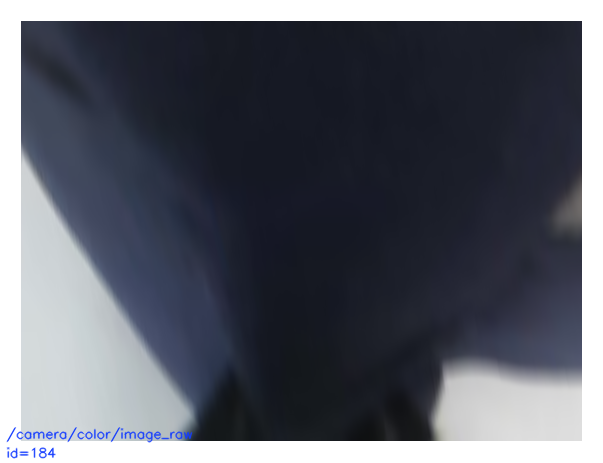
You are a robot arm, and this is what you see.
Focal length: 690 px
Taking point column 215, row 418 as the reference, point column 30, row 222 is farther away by 21.4cm.
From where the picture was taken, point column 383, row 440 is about 9.0cm away.
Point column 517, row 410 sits 26.3cm from the camera.
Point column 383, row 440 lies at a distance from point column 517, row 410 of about 19.1cm.
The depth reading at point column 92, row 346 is 28.5cm.
